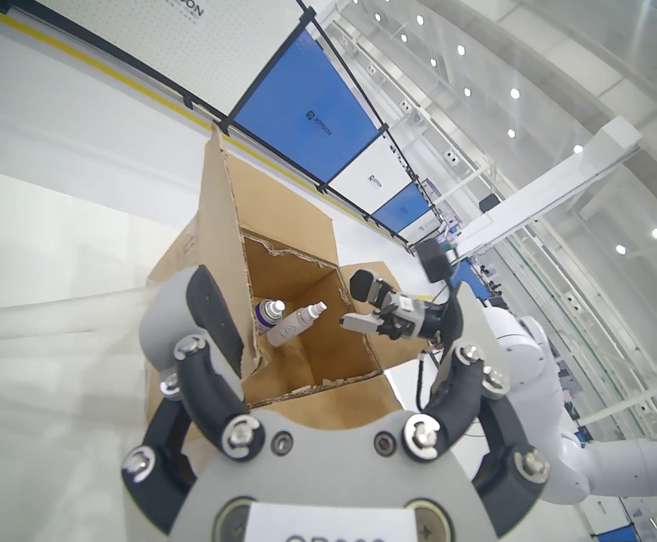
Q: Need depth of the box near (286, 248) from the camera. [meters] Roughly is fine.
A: The box near (286, 248) lies at roughly 0.43 meters from the camera.
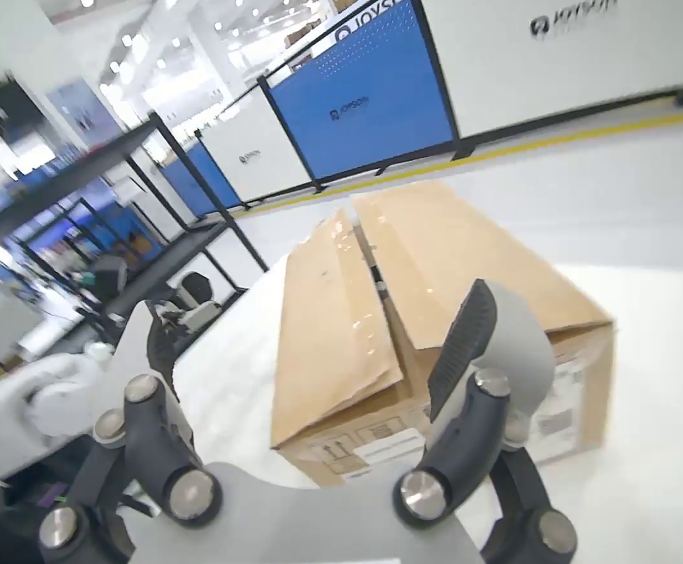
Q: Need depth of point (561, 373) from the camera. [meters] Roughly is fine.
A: Point (561, 373) lies at roughly 0.23 meters from the camera.
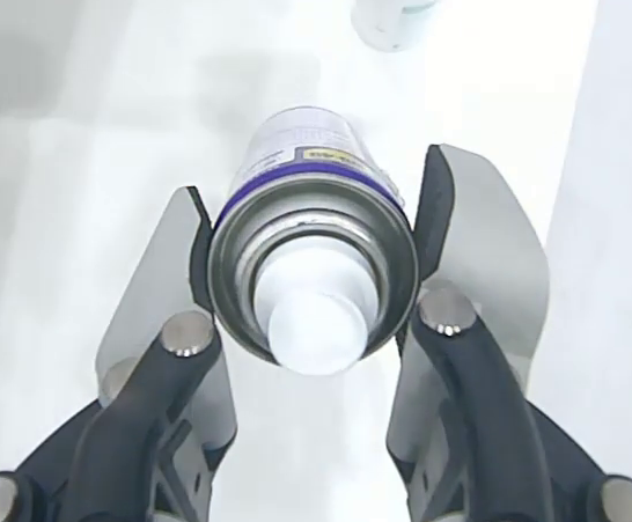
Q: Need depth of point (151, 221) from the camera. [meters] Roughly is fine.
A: Point (151, 221) lies at roughly 0.31 meters from the camera.
